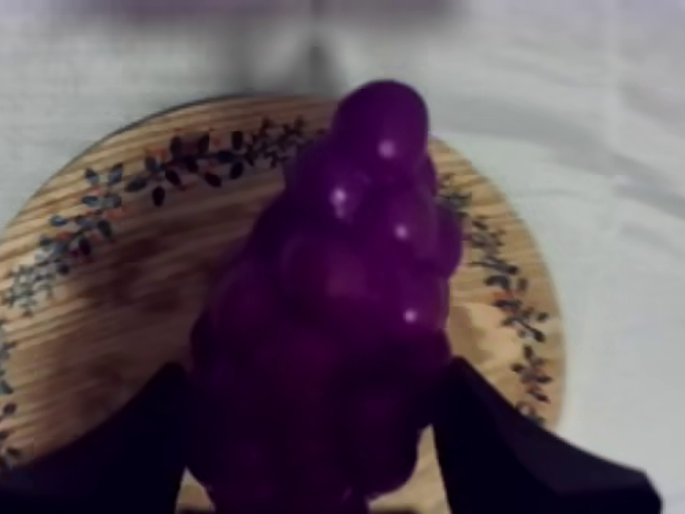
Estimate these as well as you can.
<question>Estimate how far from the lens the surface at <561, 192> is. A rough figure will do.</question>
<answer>25 centimetres.</answer>
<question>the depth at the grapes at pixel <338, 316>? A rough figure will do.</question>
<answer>That's 11 centimetres.</answer>
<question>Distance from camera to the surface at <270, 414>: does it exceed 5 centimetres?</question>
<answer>yes</answer>
